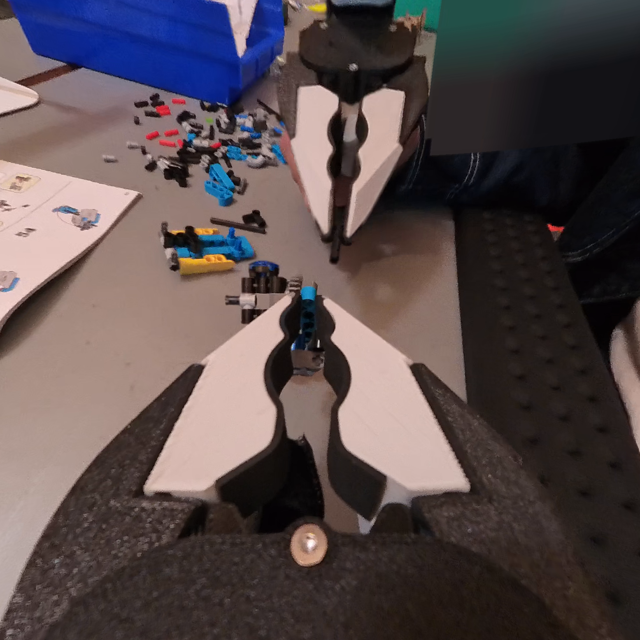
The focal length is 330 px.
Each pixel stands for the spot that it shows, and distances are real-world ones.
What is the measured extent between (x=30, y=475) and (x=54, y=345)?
0.07 meters

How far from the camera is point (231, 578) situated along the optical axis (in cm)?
4.6

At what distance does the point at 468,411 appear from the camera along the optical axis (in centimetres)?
8.0

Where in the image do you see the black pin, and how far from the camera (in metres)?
(335,249), 0.175 metres

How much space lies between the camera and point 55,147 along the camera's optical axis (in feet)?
1.03

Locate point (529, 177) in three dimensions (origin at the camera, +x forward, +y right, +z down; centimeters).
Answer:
(33.0, 20.2, -13.7)

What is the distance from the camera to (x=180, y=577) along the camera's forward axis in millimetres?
46

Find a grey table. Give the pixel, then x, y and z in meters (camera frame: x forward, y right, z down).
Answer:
[46, 427], at (0.161, -0.137, 0.054)

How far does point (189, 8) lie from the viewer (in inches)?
14.28

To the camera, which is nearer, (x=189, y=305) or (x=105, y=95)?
(x=189, y=305)

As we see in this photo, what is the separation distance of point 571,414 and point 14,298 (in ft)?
1.11

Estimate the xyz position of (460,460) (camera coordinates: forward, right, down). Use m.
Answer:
(0.068, 0.029, 0.029)

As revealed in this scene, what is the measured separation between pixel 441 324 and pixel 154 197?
0.27 metres

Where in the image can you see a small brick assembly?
[305, 320]

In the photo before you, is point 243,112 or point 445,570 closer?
point 445,570

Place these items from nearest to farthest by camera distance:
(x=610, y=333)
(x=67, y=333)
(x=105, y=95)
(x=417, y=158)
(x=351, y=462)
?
1. (x=351, y=462)
2. (x=67, y=333)
3. (x=417, y=158)
4. (x=610, y=333)
5. (x=105, y=95)

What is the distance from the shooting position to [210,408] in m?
0.08

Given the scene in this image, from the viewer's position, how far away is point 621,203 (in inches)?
10.85

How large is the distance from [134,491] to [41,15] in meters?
0.59

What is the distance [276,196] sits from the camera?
330mm
